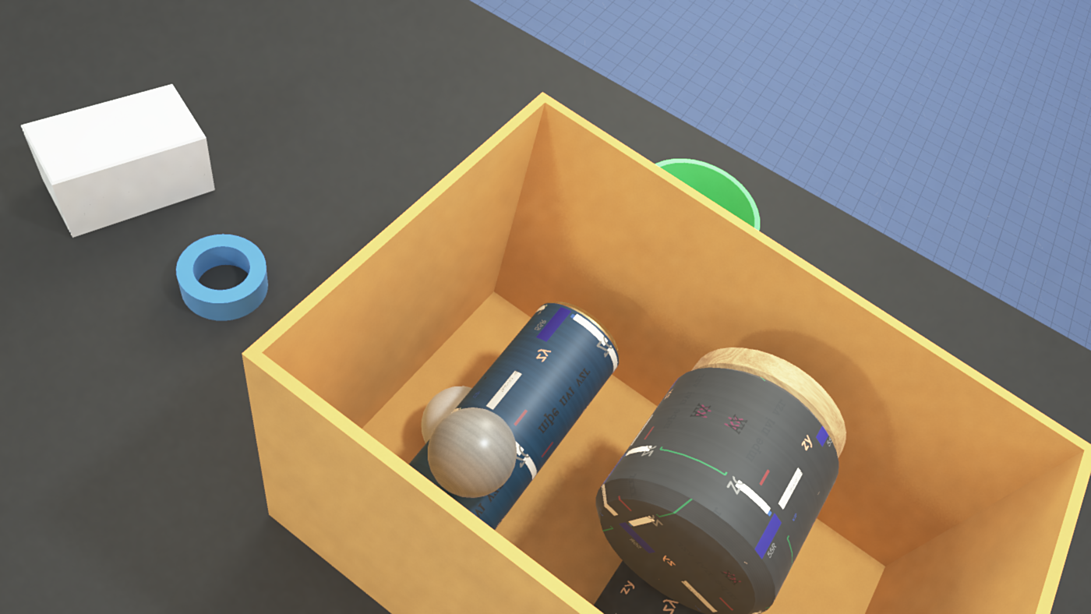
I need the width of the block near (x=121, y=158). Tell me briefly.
About 9.0 cm.

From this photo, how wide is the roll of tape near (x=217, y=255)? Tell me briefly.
Probably around 4.8 cm.

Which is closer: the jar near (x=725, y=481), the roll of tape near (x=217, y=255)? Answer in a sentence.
The closer one is the jar.

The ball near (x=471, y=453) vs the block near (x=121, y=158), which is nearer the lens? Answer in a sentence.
That would be the ball.

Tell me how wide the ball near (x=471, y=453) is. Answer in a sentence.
I'd say 3.8 cm.

